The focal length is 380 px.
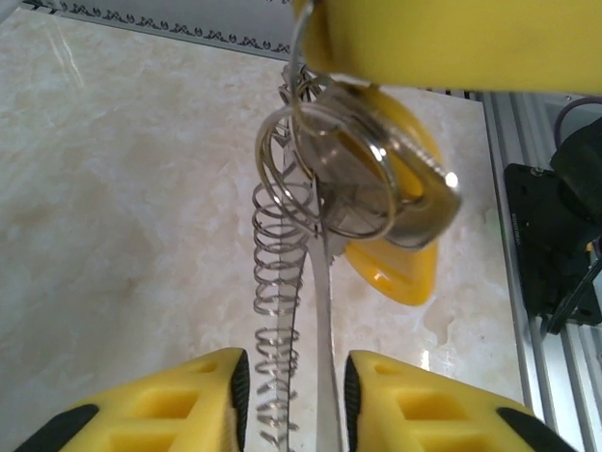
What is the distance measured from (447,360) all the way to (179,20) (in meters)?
0.641

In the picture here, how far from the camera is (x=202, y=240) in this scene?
37.6 cm

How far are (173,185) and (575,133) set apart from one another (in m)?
0.390

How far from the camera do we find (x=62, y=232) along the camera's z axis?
364 millimetres

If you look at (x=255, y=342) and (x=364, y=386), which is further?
(x=255, y=342)

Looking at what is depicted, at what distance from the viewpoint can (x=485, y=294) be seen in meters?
0.376

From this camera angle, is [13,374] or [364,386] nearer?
[364,386]

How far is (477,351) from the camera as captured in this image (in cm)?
34.2

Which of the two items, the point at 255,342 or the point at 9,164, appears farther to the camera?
the point at 9,164

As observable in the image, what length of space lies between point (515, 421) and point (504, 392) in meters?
0.318

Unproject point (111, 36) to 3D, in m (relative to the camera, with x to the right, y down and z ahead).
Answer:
(-0.278, -0.278, 0.549)

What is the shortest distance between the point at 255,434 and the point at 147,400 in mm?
251

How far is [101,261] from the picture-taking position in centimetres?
35.1

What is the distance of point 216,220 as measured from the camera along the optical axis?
390 millimetres

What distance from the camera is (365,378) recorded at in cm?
7.5

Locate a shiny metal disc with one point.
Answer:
(421, 203)

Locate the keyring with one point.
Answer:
(269,172)

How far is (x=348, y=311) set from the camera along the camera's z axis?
350 mm

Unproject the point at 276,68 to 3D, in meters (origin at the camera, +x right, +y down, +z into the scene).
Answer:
(-0.035, -0.227, 0.546)

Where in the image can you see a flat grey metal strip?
[325, 333]
